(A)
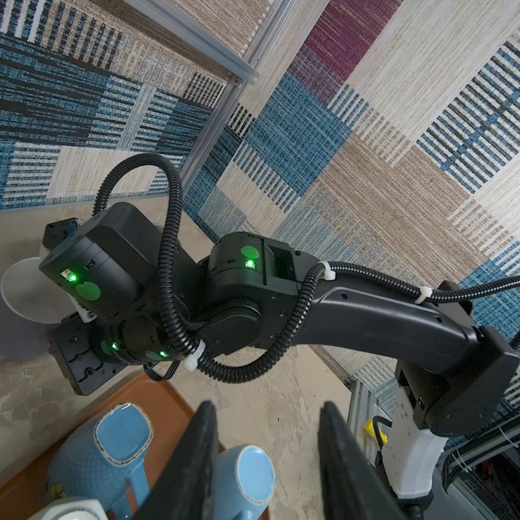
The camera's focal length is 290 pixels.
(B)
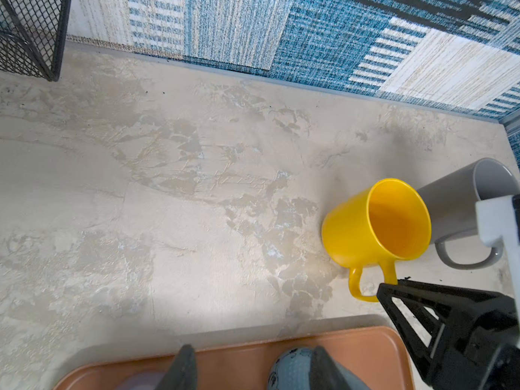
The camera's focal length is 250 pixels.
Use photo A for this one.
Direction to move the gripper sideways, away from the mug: right.
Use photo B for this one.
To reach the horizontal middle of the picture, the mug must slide left.
